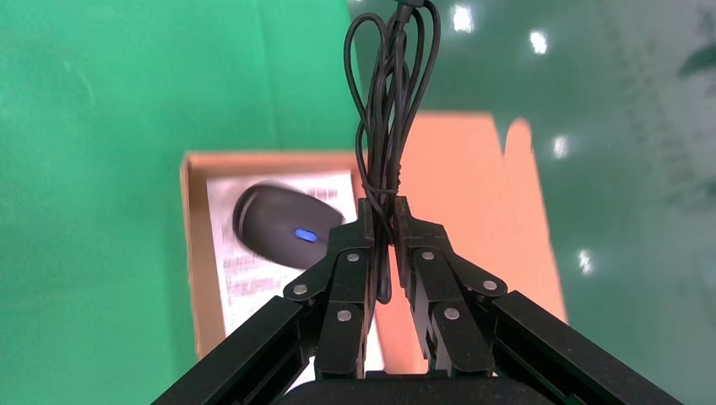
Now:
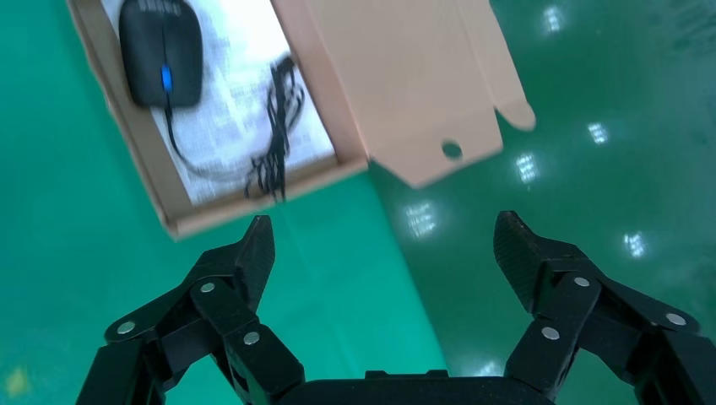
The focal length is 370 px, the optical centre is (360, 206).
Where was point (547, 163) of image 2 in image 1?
hidden
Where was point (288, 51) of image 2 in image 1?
hidden
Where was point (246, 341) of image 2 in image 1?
on the gripper
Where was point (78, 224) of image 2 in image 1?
out of view
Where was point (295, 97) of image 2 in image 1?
hidden
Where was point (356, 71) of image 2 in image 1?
hidden
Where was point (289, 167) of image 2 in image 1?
hidden
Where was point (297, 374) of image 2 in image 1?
on the gripper
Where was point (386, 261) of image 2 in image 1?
out of view
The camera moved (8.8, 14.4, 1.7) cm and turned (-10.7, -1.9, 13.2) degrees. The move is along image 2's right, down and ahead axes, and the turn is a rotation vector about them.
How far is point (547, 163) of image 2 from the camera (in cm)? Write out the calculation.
In image 1: hidden, so can't triangulate
Depth ~ 52.4 cm
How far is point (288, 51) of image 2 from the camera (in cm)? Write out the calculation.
In image 1: hidden, so can't triangulate
Depth ~ 36.5 cm
